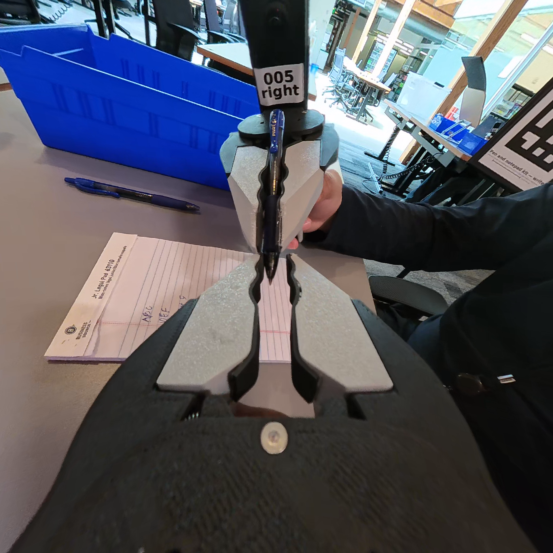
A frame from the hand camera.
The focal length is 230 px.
From where the picture was taken, pixel column 522, row 373 is about 28cm away.
Taking depth into account, the blue retractable pen at pixel column 270, row 215 and the grey counter at pixel column 45, row 239 are 22cm apart.
Between pixel column 472, row 195 and pixel column 195, row 270, the one that comes first in depth is pixel column 195, row 270.
In this image, the depth of the grey counter at pixel column 45, row 239 is roughly 21cm.
The distance from the camera to the blue retractable pen at pixel column 270, row 215 is 13cm.
In this photo, of pixel column 209, row 166 and pixel column 118, row 377, the one closer to the camera is pixel column 118, row 377.
The straight-line distance between pixel column 472, row 195 and pixel column 195, row 270 is 226cm.
The photo places pixel column 142, row 323 at a depth of 18cm.
